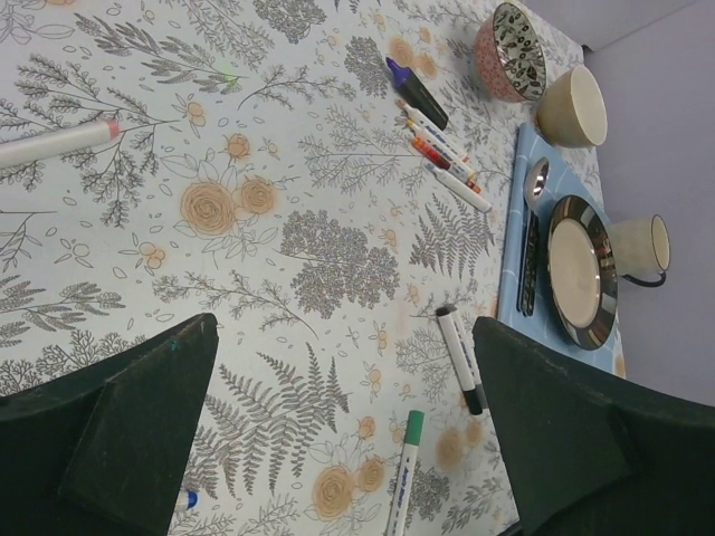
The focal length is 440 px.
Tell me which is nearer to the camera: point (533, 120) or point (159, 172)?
point (159, 172)

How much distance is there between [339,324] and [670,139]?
0.72m

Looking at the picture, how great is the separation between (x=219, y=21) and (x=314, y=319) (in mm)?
241

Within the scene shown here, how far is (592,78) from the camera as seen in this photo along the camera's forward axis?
25.04 inches

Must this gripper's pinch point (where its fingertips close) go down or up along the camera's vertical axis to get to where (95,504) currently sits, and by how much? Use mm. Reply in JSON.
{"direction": "down", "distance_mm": 25}

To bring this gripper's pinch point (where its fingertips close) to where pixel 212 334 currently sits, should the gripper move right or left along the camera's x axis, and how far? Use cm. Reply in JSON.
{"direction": "left", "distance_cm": 4.4}

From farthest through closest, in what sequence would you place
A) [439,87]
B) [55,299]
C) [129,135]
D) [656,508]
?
[439,87] > [129,135] > [55,299] > [656,508]

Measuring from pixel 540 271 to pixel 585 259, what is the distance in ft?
0.47

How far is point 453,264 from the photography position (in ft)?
1.56

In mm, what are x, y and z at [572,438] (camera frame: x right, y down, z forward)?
(44, 33, 85)

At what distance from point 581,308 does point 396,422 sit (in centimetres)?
39.3

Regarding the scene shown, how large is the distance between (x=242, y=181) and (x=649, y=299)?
0.76 metres

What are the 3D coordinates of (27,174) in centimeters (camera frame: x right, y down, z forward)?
(-18.0, -5.4, 24.2)

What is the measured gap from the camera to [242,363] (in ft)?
1.02

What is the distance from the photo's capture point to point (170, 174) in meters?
0.29

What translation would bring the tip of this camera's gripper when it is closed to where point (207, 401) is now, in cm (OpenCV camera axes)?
(-9.3, 6.8, 14.1)

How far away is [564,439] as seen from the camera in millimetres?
88

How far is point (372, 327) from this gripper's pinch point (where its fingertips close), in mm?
244

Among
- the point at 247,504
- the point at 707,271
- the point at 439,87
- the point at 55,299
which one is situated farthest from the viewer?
the point at 707,271

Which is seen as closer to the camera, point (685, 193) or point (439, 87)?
point (439, 87)

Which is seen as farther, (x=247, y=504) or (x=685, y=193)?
(x=685, y=193)

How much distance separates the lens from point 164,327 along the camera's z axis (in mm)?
279

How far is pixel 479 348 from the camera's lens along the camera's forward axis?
144mm

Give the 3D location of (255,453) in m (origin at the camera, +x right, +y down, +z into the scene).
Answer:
(-0.066, 0.128, 0.307)

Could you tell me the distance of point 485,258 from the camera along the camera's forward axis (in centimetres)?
51.7

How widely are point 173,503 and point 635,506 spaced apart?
0.11 metres

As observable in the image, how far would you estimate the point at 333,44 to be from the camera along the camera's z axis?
1.320 ft
